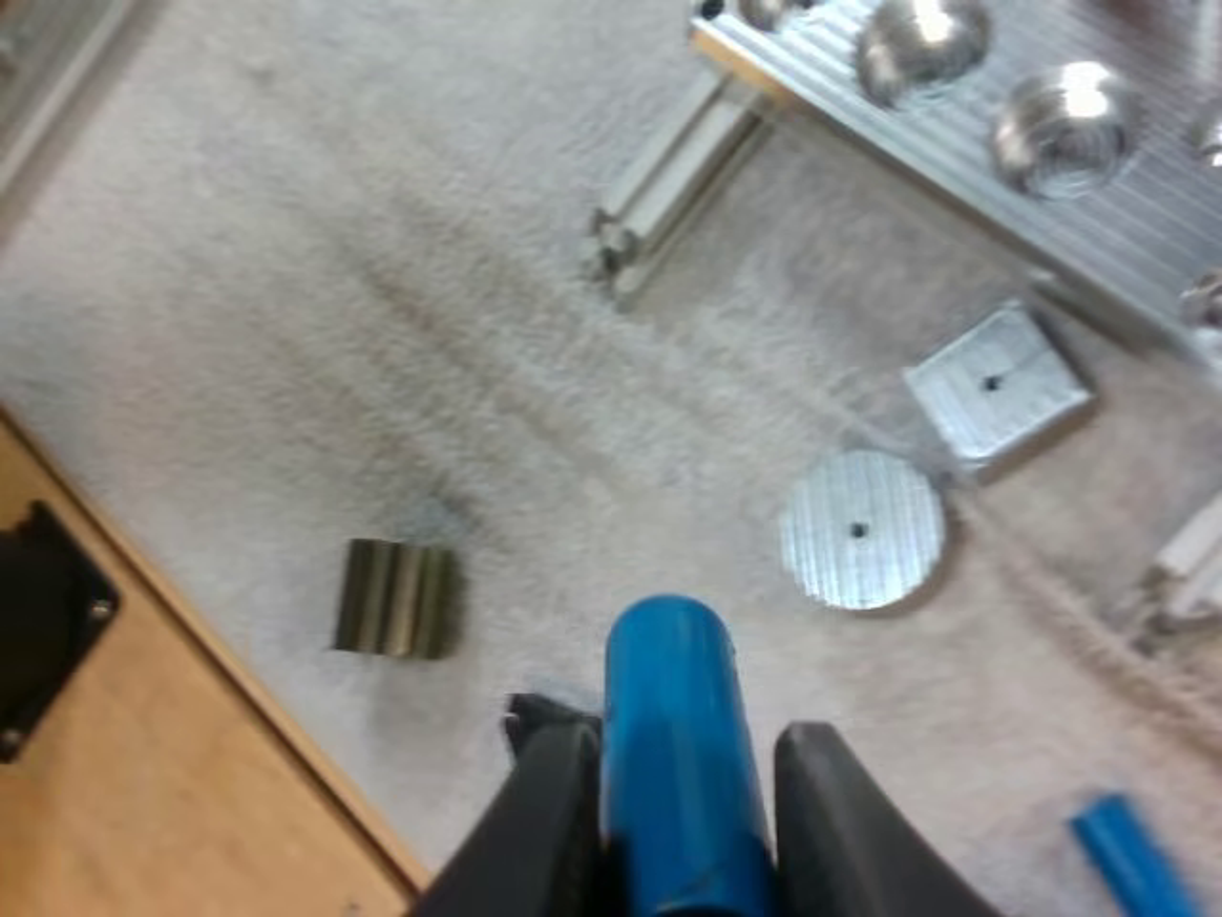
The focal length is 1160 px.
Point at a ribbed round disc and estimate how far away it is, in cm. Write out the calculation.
Pixel: (863, 524)
Endpoints: (783, 531), (946, 531)
Apparent size = 946 - 783 = 163 px
Actual size ≈ 4.9 cm
Depth = focal length * actual size / apparent size = 1160 * 4.9 / 163 = 34.9 cm
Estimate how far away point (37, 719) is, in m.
0.513
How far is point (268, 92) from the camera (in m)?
0.537
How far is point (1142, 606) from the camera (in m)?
0.338
